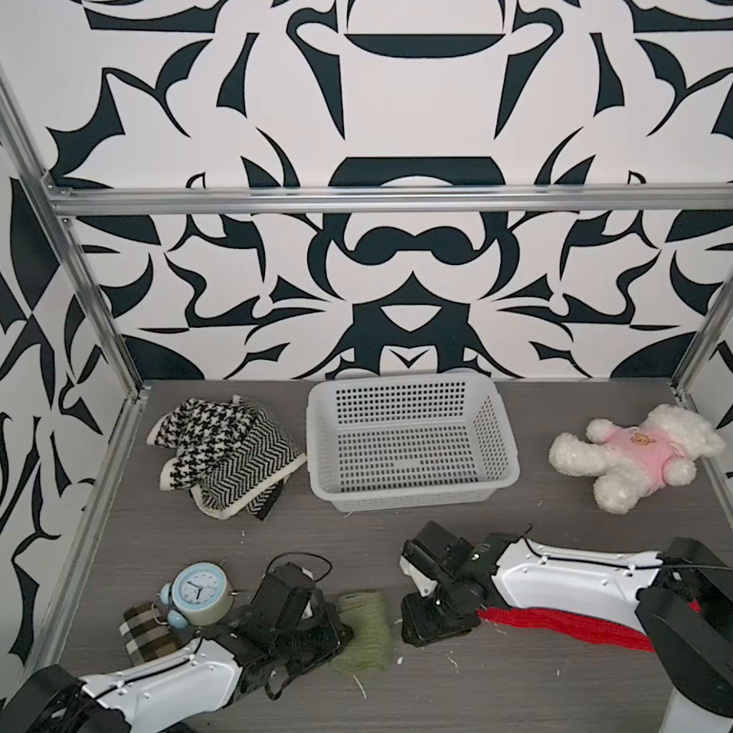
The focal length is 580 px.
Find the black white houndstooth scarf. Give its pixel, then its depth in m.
(230, 454), 0.967 m
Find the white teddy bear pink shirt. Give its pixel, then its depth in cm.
(627, 463), 100.6 cm
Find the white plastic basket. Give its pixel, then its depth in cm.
(377, 440), 112.0 cm
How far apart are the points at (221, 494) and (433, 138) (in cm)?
65.3
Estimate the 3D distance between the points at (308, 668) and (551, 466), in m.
0.531
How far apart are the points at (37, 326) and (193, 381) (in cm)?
34.3
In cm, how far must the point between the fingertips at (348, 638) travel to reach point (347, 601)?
6.4
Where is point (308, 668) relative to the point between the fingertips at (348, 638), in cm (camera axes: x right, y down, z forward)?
-4.9, 1.2, -8.7
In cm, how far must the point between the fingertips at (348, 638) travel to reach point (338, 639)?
11.1
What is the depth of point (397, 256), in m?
1.042
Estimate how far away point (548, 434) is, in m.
1.015
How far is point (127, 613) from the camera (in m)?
0.871
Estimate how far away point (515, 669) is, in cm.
86.2
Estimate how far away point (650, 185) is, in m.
0.942
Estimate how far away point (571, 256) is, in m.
1.048
